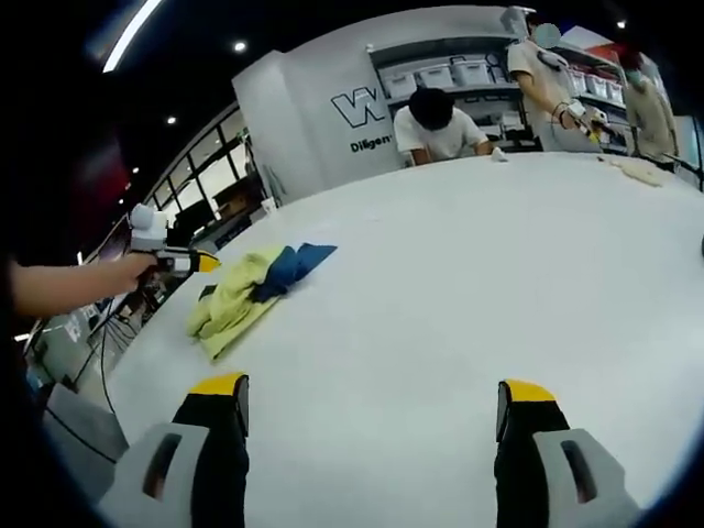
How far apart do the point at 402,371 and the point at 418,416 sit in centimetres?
4.3

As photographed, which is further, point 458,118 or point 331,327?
point 458,118

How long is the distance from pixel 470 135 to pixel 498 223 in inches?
40.50

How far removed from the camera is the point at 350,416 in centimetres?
14.9

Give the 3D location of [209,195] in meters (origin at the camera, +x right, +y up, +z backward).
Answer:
(-3.009, 1.543, -3.565)

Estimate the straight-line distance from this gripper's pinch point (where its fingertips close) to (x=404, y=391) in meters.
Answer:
0.044

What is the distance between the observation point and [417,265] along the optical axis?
0.951 ft

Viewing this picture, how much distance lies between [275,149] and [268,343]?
9.076 feet

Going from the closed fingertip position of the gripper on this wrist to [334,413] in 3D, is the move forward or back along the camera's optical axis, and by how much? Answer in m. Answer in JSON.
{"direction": "forward", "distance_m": 0.027}

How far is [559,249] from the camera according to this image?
21.7cm

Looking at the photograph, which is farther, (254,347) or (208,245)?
(208,245)

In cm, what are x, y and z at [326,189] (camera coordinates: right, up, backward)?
(-46.8, 101.5, -261.0)

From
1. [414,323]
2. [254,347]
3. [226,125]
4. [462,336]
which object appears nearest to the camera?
[462,336]

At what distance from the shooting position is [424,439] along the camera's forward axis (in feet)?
0.389

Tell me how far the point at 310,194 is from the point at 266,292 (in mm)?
2557

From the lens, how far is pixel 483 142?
0.975 m

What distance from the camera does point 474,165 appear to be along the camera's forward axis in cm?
71.1

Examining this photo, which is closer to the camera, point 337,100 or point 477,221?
point 477,221

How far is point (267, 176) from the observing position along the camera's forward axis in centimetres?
240.5

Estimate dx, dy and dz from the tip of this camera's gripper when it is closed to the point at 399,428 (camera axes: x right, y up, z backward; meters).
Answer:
(0.012, -0.048, -0.003)

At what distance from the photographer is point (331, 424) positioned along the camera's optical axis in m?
0.147

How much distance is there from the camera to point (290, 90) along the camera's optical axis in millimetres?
1948

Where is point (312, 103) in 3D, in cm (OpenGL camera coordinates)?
(-62.4, 203.1, -216.4)

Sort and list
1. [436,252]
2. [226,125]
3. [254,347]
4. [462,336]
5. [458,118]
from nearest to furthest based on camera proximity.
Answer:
1. [462,336]
2. [254,347]
3. [436,252]
4. [458,118]
5. [226,125]

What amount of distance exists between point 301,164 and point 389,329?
268.5 centimetres

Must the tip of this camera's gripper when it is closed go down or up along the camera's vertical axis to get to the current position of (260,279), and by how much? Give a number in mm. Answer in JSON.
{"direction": "up", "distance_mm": 48}

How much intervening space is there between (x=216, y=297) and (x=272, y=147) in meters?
2.690
